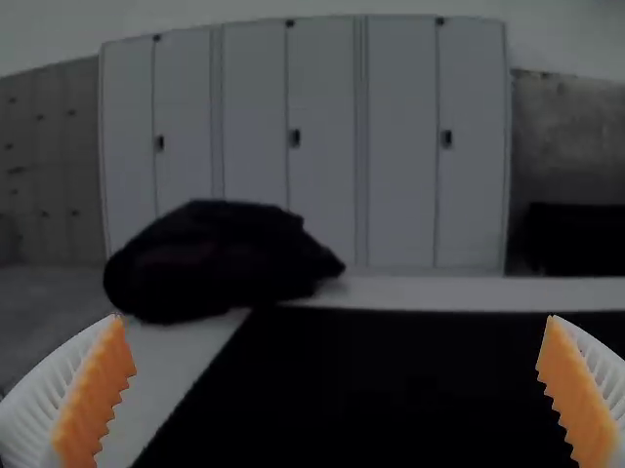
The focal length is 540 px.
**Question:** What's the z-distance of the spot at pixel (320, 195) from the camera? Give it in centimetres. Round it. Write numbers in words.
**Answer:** Three hundred forty-seven centimetres.

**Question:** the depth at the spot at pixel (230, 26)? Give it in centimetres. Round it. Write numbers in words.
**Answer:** Three hundred twenty-three centimetres.

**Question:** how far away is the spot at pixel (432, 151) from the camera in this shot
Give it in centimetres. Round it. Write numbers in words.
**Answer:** Three hundred thirty-two centimetres.

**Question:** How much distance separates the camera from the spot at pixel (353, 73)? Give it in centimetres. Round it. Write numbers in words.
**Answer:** Three hundred twenty-four centimetres.

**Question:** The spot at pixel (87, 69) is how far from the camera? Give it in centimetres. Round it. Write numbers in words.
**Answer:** Three hundred thirty-nine centimetres.

